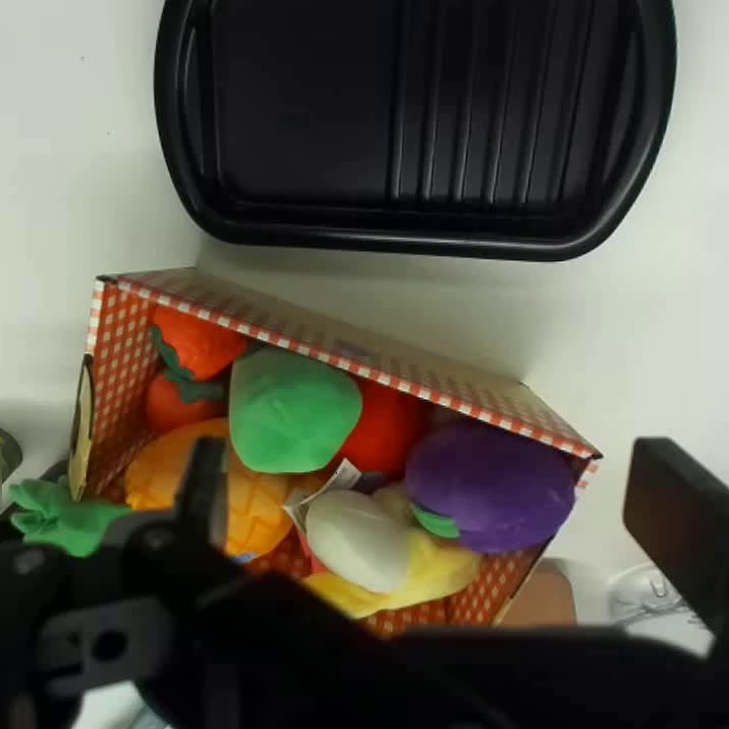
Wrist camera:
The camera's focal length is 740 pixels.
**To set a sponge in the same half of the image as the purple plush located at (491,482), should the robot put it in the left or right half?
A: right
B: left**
A: right

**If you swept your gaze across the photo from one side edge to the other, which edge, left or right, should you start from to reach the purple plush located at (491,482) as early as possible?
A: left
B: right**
B: right

